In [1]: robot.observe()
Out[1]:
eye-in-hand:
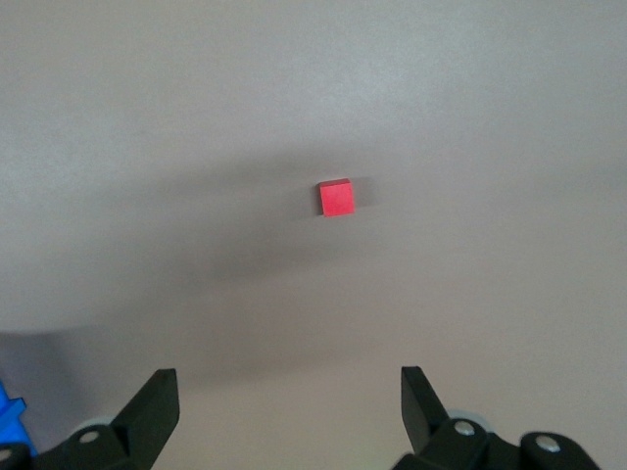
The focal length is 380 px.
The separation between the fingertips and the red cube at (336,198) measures 28.8 cm.
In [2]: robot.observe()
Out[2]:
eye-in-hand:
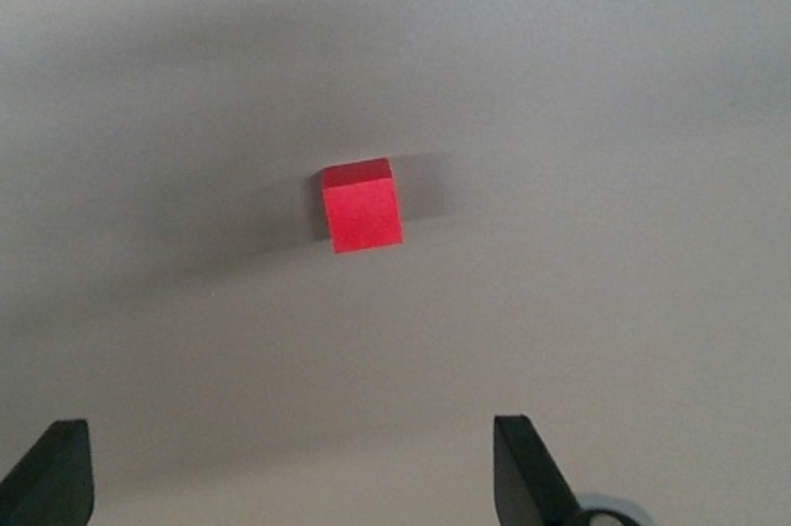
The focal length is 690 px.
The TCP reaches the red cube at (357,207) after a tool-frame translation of 2.1 cm to the right, 2.7 cm up and 17.6 cm forward.
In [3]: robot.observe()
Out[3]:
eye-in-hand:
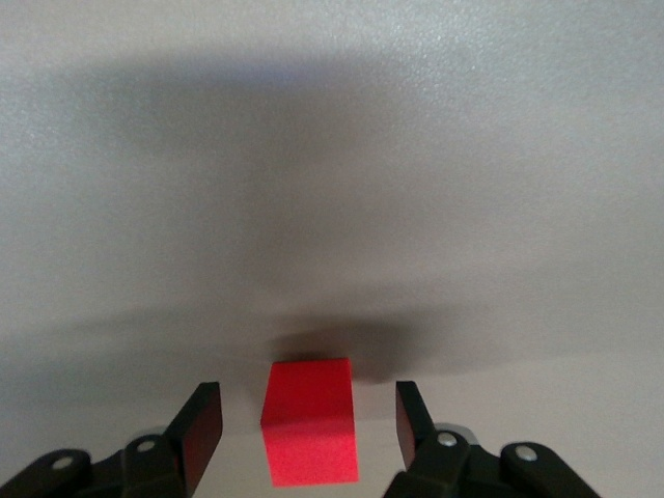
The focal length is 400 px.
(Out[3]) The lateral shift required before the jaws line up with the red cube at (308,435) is 0.1 cm to the right.
